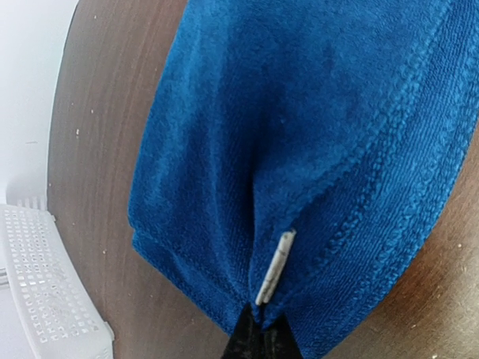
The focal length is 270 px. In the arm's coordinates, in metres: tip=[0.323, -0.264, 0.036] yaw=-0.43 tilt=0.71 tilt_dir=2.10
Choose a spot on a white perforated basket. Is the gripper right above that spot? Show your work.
White perforated basket: at (64, 326)
Going straight down, the gripper lands at: (293, 291)
Gap right in the picture ≈ -0.253 m
Gap up in the picture ≈ -0.125 m
Picture right, in the arm's axes = (cos(yaw), sin(yaw)) = (cos(-0.43), sin(-0.43)) = (0.909, -0.417)
Picture up, in the arm's axes = (-sin(yaw), cos(yaw)) = (0.417, 0.909)
Move = gap right * picture right + gap up * picture up = -0.253 * (0.909, -0.417) + (-0.125) * (0.417, 0.909) = (-0.282, -0.008) m
New position = tip + move = (0.323, -0.264) + (-0.282, -0.008) = (0.041, -0.272) m
Length of the move = sqrt((-0.282)^2 + (-0.008)^2) = 0.282 m
Lined up (within 0.02 m)? 0.282 >= 0.02, so no
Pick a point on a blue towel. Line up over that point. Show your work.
Blue towel: at (314, 111)
Going straight down, the gripper lands at: (293, 291)
Gap right in the picture ≈ 0.015 m
Gap up in the picture ≈ 0.076 m
Picture right, in the arm's axes = (cos(yaw), sin(yaw)) = (cos(-0.43), sin(-0.43)) = (0.909, -0.417)
Picture up, in the arm's axes = (-sin(yaw), cos(yaw)) = (0.417, 0.909)
Move = gap right * picture right + gap up * picture up = 0.015 * (0.909, -0.417) + 0.076 * (0.417, 0.909) = (0.045, 0.063) m
New position = tip + move = (0.323, -0.264) + (0.045, 0.063) = (0.368, -0.201) m
Length of the move = sqrt(0.045^2 + 0.063^2) = 0.077 m
Lined up to begin with (within 0.02 m)? 0.077 >= 0.02, so no
